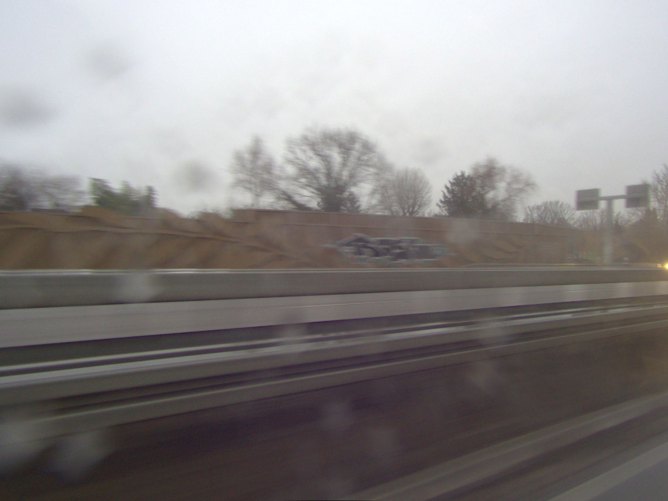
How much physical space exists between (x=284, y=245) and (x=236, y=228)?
306 centimetres

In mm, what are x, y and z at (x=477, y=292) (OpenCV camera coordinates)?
(1531, 431, 4385)

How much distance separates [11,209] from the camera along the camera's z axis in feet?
65.8

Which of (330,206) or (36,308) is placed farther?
(330,206)

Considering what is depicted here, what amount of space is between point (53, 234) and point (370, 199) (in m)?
28.3

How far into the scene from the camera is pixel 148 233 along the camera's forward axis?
73.6ft

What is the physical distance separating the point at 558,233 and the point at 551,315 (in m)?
33.3

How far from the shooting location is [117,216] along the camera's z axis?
21.7 meters

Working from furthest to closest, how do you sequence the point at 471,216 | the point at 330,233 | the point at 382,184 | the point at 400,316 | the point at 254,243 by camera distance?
the point at 382,184
the point at 471,216
the point at 330,233
the point at 254,243
the point at 400,316

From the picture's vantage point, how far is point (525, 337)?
4.32m

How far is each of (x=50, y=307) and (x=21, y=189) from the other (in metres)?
48.1

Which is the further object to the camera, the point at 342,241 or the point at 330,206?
the point at 330,206

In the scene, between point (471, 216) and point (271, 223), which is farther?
point (471, 216)

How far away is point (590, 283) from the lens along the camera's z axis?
5758 millimetres

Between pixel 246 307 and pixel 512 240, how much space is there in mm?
32756

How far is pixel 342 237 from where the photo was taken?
26.8 metres

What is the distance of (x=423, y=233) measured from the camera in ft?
95.6

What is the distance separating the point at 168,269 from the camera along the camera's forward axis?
2272 cm

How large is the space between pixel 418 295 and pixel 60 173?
5017cm

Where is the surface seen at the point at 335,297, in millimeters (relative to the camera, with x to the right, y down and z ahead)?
(12, 374, 3378)

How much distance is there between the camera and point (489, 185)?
50096mm

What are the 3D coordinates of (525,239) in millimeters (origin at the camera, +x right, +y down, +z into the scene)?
(15234, -878, 32616)

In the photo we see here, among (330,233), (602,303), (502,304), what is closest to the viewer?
(502,304)
